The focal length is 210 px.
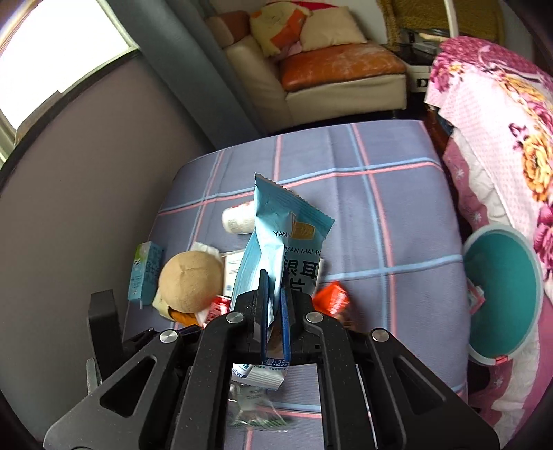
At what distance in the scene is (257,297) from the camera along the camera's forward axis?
9.2cm

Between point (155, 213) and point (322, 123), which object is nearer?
point (155, 213)

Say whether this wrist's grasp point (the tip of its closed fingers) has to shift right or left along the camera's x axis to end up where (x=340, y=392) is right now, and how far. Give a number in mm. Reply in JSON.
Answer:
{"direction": "right", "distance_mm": 17}

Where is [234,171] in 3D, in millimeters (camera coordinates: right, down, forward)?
(-81, -108, 430)

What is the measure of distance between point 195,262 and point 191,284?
0.033 m

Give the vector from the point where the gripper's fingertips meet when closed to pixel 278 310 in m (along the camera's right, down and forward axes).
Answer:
(0.001, 0.007, -0.029)

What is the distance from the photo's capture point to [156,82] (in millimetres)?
581

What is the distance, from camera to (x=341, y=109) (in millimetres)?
914

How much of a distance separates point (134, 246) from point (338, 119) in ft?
3.561

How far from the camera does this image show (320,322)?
7.3cm

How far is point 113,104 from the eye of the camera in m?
0.429

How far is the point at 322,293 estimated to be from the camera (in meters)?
0.223

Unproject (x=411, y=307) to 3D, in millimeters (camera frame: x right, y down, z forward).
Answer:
(155, 94, 189)

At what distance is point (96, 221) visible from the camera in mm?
402

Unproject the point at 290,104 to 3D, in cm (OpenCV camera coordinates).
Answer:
(8.4, -58.7, 93.9)

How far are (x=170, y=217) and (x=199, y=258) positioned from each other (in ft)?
0.689

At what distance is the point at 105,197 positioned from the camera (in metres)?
0.433

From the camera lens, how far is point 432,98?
1.507 ft

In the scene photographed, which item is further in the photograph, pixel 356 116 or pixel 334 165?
pixel 356 116

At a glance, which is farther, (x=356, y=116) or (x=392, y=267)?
(x=356, y=116)

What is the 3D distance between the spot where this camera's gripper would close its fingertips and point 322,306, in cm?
11.3

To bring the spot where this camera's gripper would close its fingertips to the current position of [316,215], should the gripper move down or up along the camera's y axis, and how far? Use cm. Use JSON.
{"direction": "up", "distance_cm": 4.1}

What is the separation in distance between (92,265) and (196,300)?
370 mm

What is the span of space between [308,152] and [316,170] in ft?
0.170

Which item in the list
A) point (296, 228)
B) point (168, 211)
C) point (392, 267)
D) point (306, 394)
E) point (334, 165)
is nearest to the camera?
point (296, 228)

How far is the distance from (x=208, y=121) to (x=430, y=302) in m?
0.905

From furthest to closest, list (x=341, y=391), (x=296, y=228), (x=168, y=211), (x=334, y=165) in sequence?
1. (x=168, y=211)
2. (x=334, y=165)
3. (x=296, y=228)
4. (x=341, y=391)
